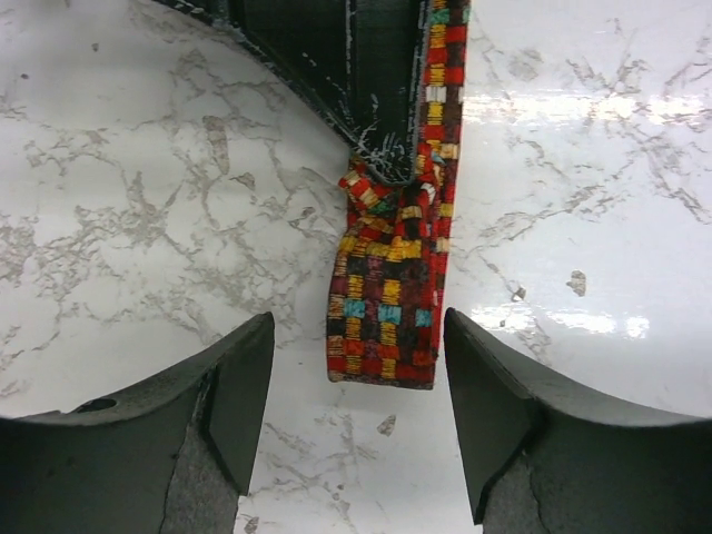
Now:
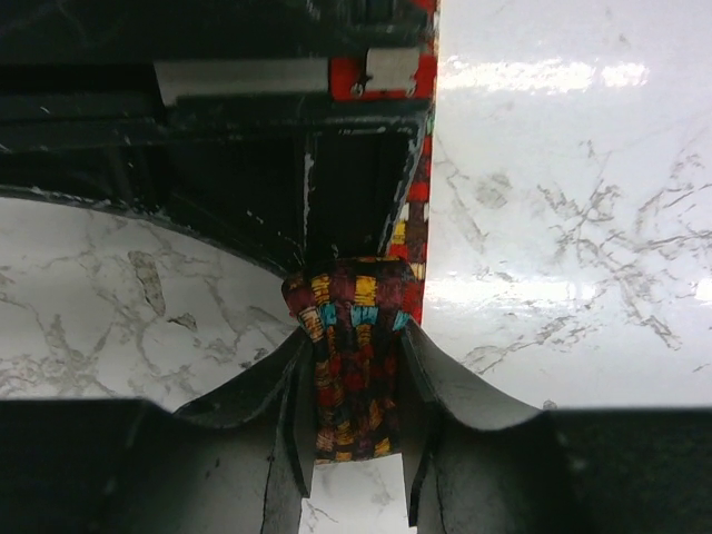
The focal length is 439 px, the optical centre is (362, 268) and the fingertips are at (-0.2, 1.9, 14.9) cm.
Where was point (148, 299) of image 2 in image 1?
[215, 159]
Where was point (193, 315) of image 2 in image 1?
[252, 174]
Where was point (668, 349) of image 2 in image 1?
[697, 223]
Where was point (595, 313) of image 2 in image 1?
[623, 183]
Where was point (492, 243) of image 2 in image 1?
[523, 113]
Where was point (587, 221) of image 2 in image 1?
[615, 94]
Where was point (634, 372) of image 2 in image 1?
[663, 245]
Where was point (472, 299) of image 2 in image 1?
[503, 167]
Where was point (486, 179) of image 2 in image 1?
[519, 54]
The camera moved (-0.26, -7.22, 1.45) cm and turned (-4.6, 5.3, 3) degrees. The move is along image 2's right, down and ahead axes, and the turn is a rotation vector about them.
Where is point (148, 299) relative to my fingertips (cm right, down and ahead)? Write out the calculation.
In image 1: (215, 159)
Lens distortion: small
Without the rotation = (215, 159) rotated by (4.6, -5.3, -3) degrees = (157, 125)
Shift in y = 125 - 299 = -174 px
Pixels from centre = 125 - 268 = -143 px
Depth = (focal length * move down - pixels from centre * move ahead) / shift = (439 * (-7.22) - (-143) * 1.45) / (-174) = (-3169.58 - (-207.35)) / (-174) = -2962.23 / (-174) = 17.0 cm
Right of the camera = (x - centre x) * depth / focal length = (148 - 362) * 17.0 / 439 = -8.3 cm
Down from the camera = (y - centre y) * depth / focal length = (299 - 268) * 17.0 / 439 = 1.2 cm
Offset = (right, down, depth) - fingertips = (-8.3, 1.2, 17.0) - (-0.2, 1.9, 14.9) = (-8.1, -0.7, 2.1) cm
Would the fingertips close on that exact spot? no
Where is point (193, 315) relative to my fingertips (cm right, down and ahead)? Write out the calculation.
In image 1: (252, 174)
Lens distortion: small
Without the rotation = (252, 174) rotated by (4.6, -5.3, -3) degrees = (199, 140)
Shift in y = 140 - 315 = -175 px
Pixels from centre = 140 - 268 = -128 px
Depth = (focal length * move down - pixels from centre * move ahead) / shift = (439 * (-7.22) - (-128) * 1.45) / (-175) = (-3169.58 - (-185.6)) / (-175) = -2983.98 / (-175) = 17.1 cm
Right of the camera = (x - centre x) * depth / focal length = (193 - 362) * 17.1 / 439 = -6.6 cm
Down from the camera = (y - centre y) * depth / focal length = (315 - 268) * 17.1 / 439 = 1.8 cm
Offset = (right, down, depth) - fingertips = (-6.6, 1.8, 17.1) - (-0.2, 1.9, 14.9) = (-6.4, -0.1, 2.2) cm
Would the fingertips close on that exact spot? no
